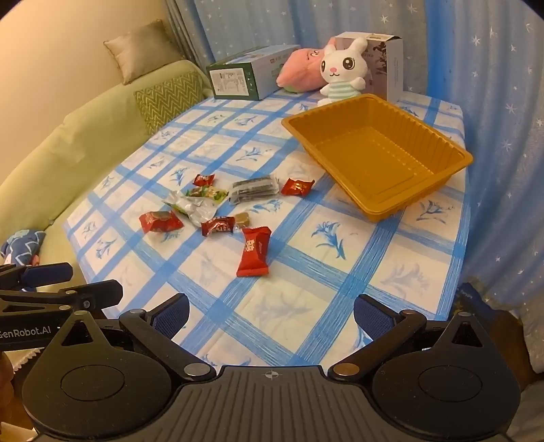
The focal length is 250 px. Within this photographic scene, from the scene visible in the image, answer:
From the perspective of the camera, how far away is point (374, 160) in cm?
40.8

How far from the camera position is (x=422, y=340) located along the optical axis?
7.3cm

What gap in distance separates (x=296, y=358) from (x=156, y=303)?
20.5 centimetres

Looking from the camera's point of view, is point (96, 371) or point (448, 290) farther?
point (448, 290)

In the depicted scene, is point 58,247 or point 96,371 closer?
point 96,371

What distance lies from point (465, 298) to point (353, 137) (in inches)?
36.90

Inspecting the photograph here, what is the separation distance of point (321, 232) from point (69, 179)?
1.573m

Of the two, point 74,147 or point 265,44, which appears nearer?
point 265,44

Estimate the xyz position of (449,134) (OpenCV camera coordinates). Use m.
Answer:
(0.391, -0.220, 0.424)

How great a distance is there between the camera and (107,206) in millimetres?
515

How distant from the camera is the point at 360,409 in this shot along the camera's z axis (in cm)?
4.2

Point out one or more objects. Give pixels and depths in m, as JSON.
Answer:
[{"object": "silver-green wrapper", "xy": [191, 205], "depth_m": 0.407}, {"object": "empty orange tray", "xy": [452, 169], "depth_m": 0.274}, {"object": "green box", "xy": [237, 79], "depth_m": 0.659}, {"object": "large red packet", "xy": [254, 252], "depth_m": 0.313}, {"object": "white rabbit plush", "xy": [343, 71], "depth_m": 0.451}, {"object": "dark bar pack", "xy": [253, 189], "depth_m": 0.399}]

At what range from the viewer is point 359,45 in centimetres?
42.0

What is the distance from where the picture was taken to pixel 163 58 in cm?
125.0

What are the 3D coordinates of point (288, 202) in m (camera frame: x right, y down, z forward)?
(0.027, -0.052, 0.394)

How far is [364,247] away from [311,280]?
8.3 cm

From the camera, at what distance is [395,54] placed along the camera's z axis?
1.454 feet

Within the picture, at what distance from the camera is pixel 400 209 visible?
334mm
